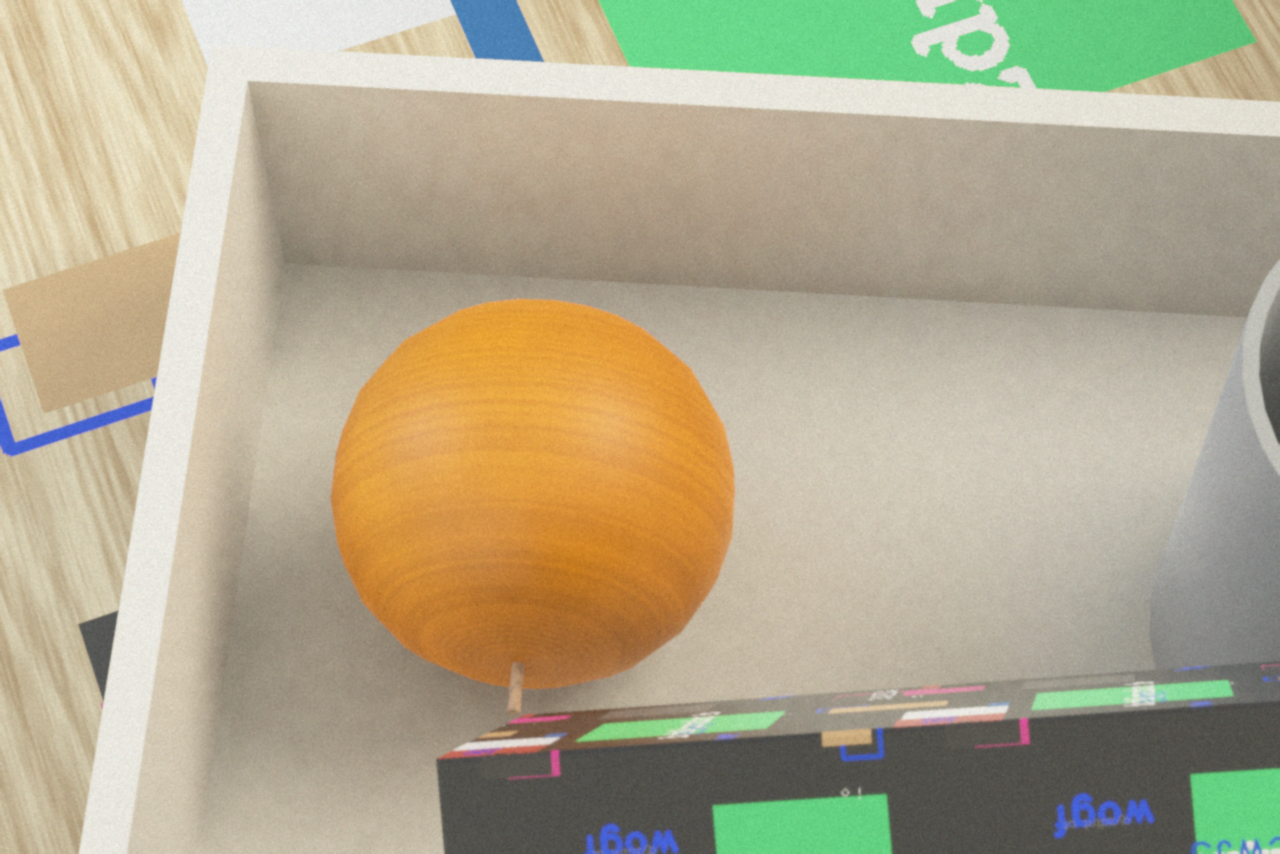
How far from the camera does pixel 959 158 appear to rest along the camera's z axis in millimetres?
618

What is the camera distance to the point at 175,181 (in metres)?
0.687

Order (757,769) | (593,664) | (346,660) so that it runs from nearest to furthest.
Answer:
1. (757,769)
2. (593,664)
3. (346,660)

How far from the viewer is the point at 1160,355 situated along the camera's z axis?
66.1 centimetres

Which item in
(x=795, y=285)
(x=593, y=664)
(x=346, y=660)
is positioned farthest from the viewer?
(x=795, y=285)

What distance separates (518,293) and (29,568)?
12.4 cm

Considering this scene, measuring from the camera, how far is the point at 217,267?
0.588 meters

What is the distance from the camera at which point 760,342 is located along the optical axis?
0.663 m

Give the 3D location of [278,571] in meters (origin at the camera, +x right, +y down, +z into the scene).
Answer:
(-0.078, 0.031, 0.636)

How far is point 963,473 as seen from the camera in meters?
0.647

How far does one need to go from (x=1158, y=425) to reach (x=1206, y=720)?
0.678 ft

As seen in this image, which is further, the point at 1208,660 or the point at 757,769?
the point at 1208,660

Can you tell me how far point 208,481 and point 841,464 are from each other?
0.467 ft

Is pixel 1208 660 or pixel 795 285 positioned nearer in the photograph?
pixel 1208 660

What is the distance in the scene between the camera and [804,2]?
711 millimetres

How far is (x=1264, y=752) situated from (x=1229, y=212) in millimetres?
203

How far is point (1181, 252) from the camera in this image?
0.644 metres

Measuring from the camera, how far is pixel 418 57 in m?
0.612

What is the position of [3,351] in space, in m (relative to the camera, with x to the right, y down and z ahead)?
(-0.143, -0.017, 0.665)

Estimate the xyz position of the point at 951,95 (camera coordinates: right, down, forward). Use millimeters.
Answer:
(64, -68, 608)

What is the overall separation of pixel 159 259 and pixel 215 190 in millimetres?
84

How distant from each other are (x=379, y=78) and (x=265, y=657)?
0.124m

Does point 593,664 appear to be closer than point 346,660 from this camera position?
Yes
